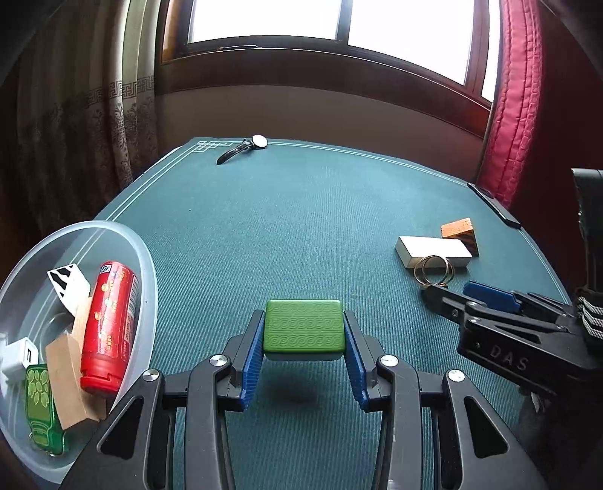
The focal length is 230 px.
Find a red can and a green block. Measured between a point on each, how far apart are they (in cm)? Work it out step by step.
Red can: at (114, 276), depth: about 11.6 cm
Green block: at (296, 325), depth: about 10.6 cm
Offset across the image: about 12.4 cm
Depth offset = 11.6 - 10.6 = 1.0 cm
Straight-line distance = sqrt(offset across the image^2 + depth offset^2) = sqrt(12.4^2 + 1.0^2) = 12.4 cm
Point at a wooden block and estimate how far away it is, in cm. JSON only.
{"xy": [461, 230], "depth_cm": 22.9}
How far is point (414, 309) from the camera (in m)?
0.17
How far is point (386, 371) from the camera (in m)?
0.07
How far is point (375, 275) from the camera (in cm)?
18.9
